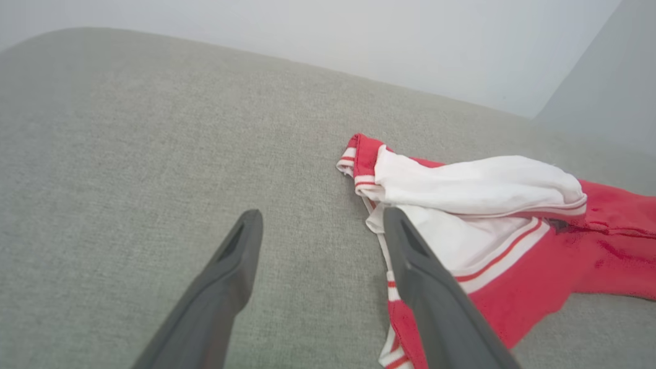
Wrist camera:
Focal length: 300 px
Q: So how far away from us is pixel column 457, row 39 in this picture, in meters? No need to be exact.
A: 0.57 m
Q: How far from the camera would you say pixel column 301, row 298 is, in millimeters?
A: 186 mm
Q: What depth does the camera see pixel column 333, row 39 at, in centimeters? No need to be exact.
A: 57 cm
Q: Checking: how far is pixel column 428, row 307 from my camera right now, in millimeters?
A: 69 mm
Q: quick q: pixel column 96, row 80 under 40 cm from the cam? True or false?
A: true
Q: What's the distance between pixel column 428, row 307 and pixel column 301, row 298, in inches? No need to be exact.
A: 5 in
